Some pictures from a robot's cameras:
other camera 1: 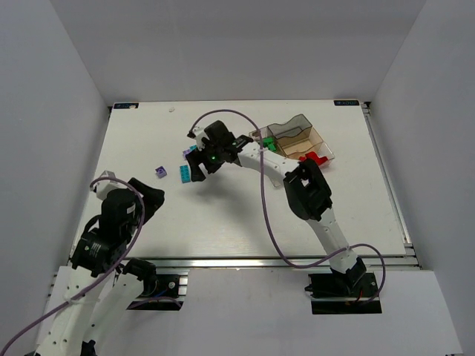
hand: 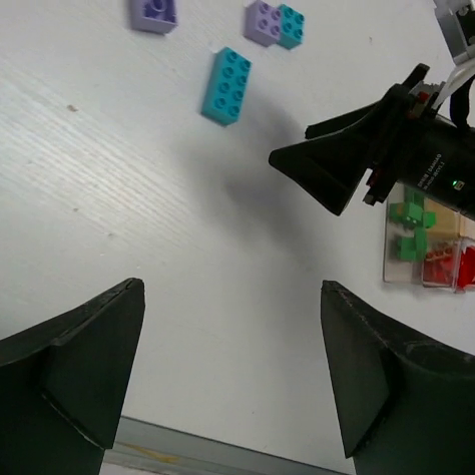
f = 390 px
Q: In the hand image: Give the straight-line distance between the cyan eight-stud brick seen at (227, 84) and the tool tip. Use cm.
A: around 27 centimetres
